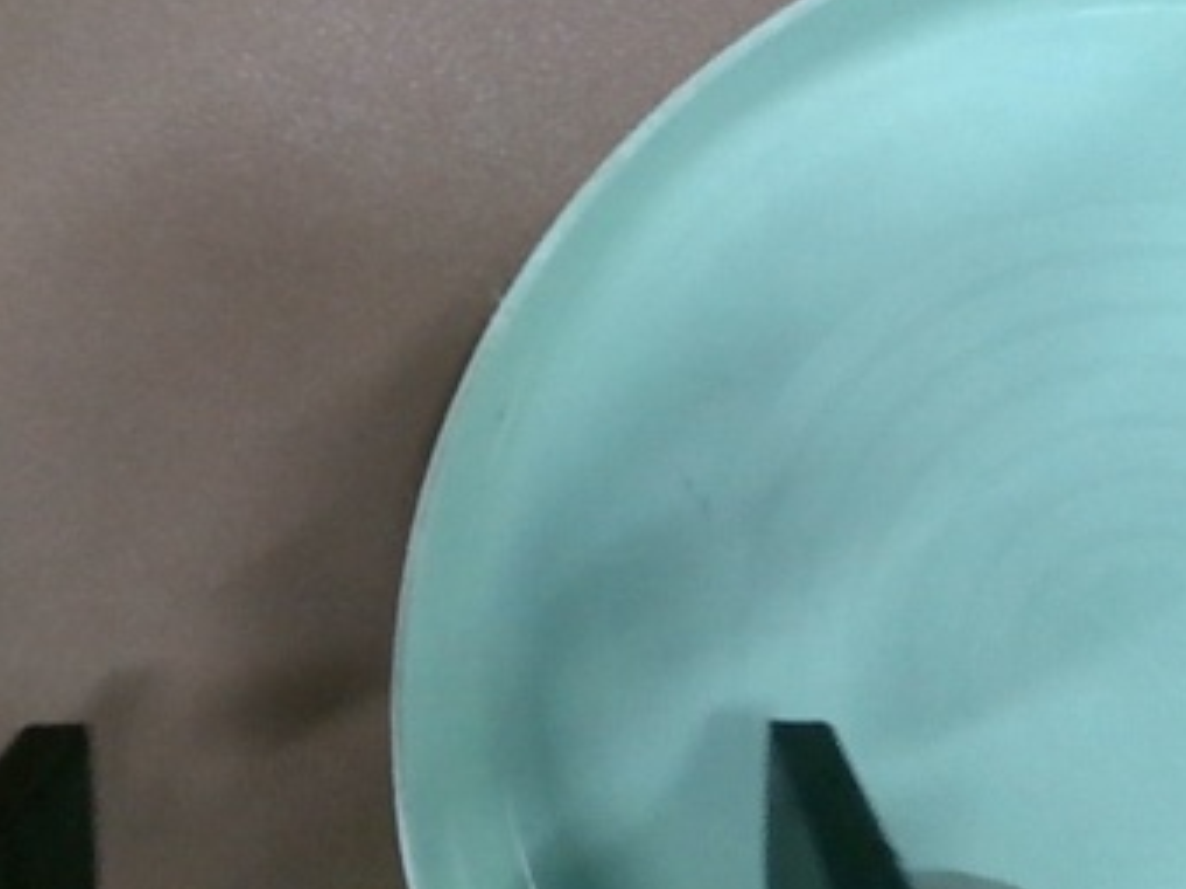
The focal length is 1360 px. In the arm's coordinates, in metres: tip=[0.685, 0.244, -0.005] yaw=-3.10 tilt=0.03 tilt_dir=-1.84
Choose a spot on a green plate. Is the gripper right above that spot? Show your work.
Green plate: pixel (1065, 379)
Where the gripper would land: (426, 769)
Gap right in the image: about 0.078 m
Gap up in the image: about 0.046 m
Image right, in the arm's axes = (cos(yaw), sin(yaw)) = (cos(-3.10), sin(-3.10)) = (-0.999, -0.042)
Image up, in the arm's axes = (-sin(yaw), cos(yaw)) = (0.042, -0.999)
Move = gap right * image right + gap up * image up = 0.078 * (-0.999, -0.042) + 0.046 * (0.042, -0.999) = (-0.076, -0.049) m
Target = tip + move = (0.685, 0.244) + (-0.076, -0.049) = (0.609, 0.195) m
Length of the move = sqrt((-0.076)^2 + (-0.049)^2) = 0.090 m
Lined up (within 0.02 m)? 0.090 >= 0.02, so no
